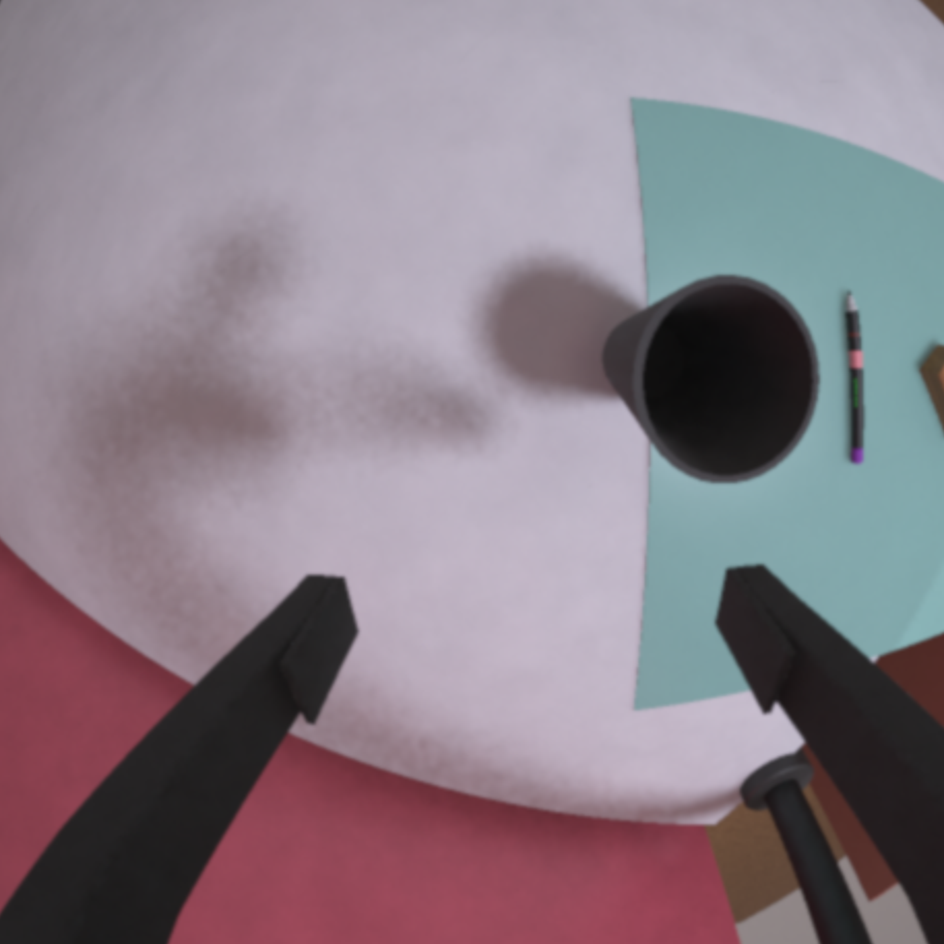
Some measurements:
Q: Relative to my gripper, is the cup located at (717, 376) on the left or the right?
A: Right.
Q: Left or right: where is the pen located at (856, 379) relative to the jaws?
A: Right.
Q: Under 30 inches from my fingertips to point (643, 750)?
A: Yes.
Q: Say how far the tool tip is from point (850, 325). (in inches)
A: 10.7 inches.
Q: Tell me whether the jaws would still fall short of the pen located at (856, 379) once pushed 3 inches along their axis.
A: Yes.
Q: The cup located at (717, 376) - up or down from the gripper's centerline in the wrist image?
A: Up.
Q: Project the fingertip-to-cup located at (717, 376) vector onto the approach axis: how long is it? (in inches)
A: 4.6 inches.
